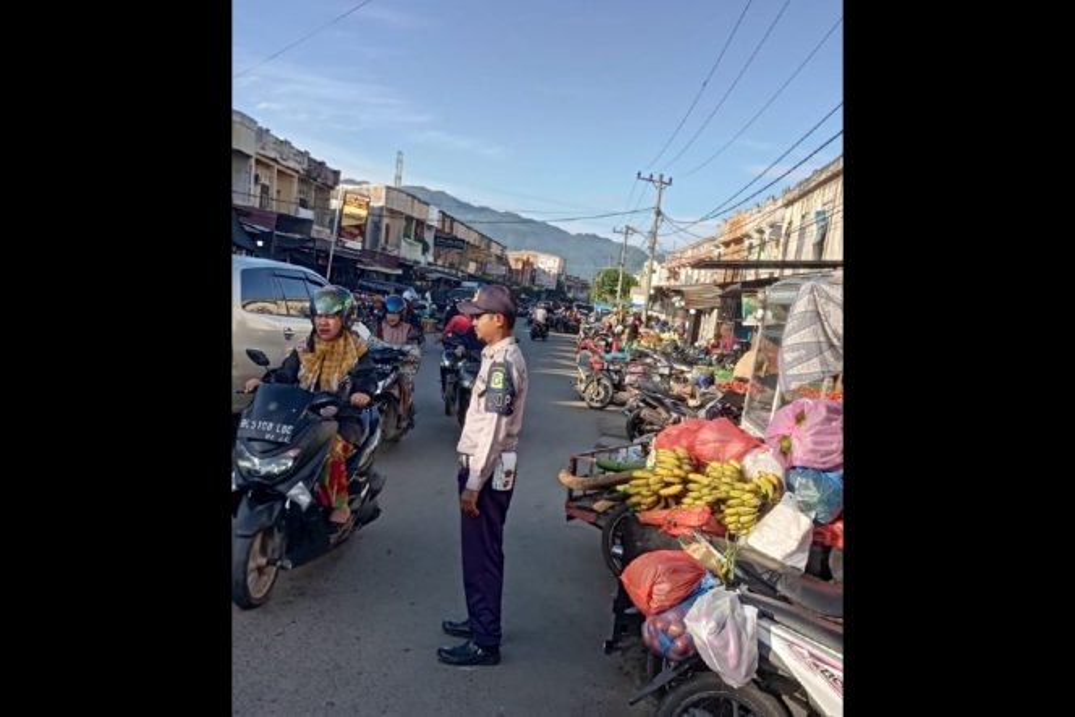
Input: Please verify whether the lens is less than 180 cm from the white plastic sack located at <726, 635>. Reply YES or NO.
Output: NO
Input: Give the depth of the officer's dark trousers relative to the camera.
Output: around 359 cm
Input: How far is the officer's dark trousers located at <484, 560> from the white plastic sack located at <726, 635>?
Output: around 120 cm
